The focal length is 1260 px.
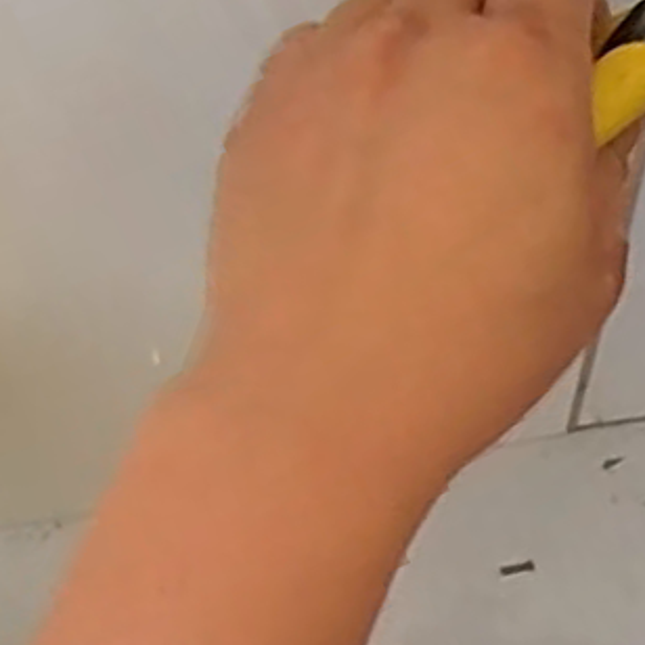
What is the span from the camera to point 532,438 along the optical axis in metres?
0.717

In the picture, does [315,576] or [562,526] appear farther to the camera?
[562,526]

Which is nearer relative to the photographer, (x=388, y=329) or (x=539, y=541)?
(x=388, y=329)

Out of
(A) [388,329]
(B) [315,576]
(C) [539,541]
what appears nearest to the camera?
(B) [315,576]

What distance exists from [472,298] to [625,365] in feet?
1.652

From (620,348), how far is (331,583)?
0.535 m

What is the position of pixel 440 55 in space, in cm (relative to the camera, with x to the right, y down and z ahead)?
(2.4, -5.5, 26.0)

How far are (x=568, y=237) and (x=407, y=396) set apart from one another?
0.050 meters

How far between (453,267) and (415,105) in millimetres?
36

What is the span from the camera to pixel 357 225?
0.840 feet

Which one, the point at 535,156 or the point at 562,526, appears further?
the point at 562,526

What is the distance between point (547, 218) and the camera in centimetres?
25.3

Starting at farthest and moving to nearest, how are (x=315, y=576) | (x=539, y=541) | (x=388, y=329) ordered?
(x=539, y=541), (x=388, y=329), (x=315, y=576)

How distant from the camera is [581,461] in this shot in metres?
0.714

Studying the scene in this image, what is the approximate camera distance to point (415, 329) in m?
0.243

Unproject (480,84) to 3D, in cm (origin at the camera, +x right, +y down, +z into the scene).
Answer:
(3.2, -4.8, 25.6)

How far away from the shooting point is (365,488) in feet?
0.755

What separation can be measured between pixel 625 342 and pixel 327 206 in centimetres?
50.1

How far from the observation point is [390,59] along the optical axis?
264 millimetres

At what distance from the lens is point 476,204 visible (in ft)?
0.822

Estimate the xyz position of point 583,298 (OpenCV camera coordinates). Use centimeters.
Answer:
(5.5, -0.5, 26.4)

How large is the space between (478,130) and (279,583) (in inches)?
3.89

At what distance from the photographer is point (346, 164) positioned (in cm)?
26.2
